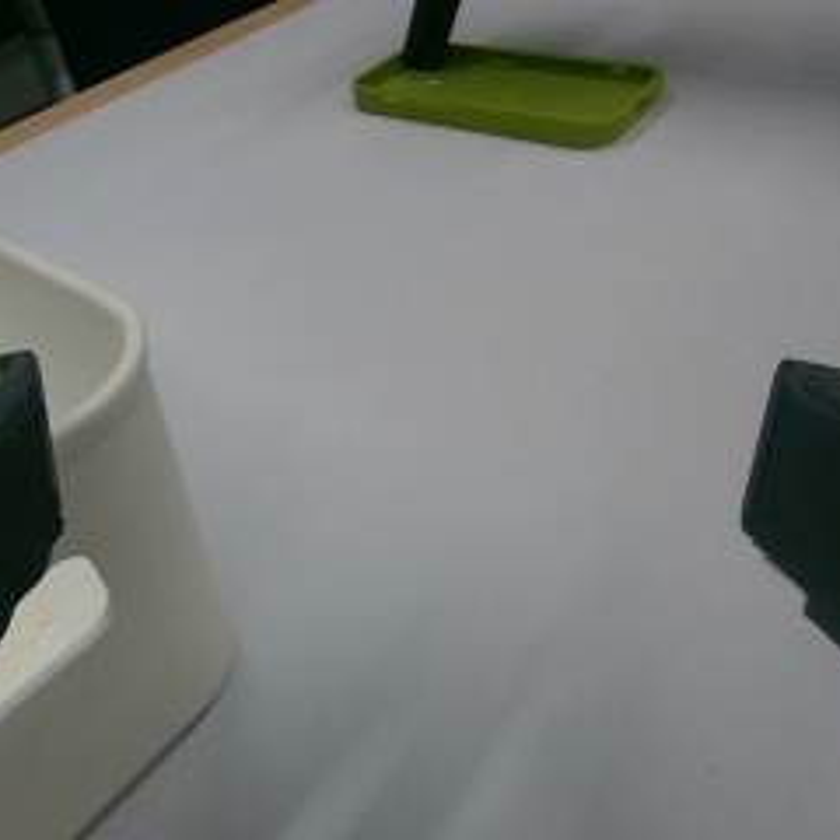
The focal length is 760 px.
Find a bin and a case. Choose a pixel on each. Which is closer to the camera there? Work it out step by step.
Bin: pixel (78, 316), depth ≈ 13.7 cm
Case: pixel (516, 96), depth ≈ 40.0 cm
Comparison: 13.7 < 40.0
Closer to the camera: bin
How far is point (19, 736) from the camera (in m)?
0.130
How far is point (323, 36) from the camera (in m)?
0.529
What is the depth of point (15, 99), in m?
1.761
